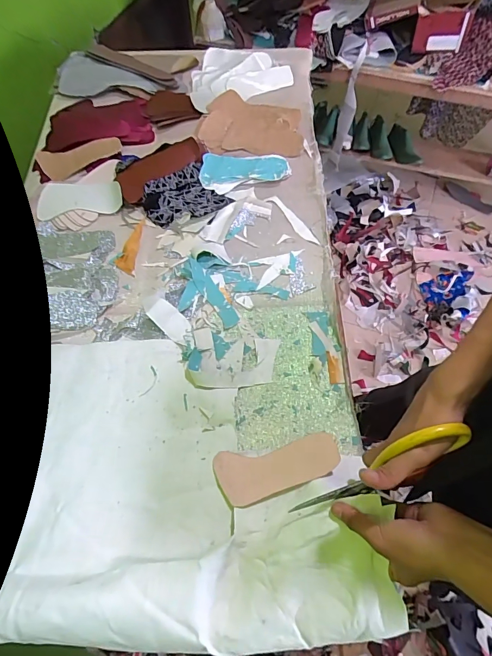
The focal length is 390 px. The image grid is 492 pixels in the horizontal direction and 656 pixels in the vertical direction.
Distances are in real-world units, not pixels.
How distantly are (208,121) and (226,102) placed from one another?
0.056 metres

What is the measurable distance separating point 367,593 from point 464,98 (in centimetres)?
131.2

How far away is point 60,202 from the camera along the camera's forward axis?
708 millimetres

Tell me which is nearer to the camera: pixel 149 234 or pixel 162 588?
pixel 162 588

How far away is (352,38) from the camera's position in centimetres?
114.1

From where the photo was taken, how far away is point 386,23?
3.675 ft

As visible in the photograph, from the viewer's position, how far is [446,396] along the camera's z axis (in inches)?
14.31

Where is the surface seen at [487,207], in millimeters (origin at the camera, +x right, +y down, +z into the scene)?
(1116, -559, 1787)

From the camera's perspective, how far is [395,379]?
1379mm

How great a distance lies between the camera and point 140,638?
0.429 metres

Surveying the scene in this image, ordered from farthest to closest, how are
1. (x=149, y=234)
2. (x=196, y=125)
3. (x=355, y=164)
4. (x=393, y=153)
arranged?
(x=355, y=164) > (x=393, y=153) > (x=196, y=125) > (x=149, y=234)

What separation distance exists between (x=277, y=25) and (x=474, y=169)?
92.9 centimetres

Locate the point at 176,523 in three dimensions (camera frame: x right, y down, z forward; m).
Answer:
(-0.088, 0.248, 0.491)

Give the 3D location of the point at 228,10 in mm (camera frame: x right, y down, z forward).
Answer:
(-54, -1002, 1220)

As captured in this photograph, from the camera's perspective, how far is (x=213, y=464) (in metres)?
0.525

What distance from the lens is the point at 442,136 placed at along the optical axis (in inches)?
68.33

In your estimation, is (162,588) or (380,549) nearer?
(380,549)

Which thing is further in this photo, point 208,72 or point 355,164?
point 355,164

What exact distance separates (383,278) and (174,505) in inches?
52.09

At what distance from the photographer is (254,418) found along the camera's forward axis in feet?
1.824

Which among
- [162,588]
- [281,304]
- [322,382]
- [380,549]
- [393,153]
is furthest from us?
[393,153]

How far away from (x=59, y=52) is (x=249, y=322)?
1002 millimetres

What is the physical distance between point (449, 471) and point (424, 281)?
1.344 metres
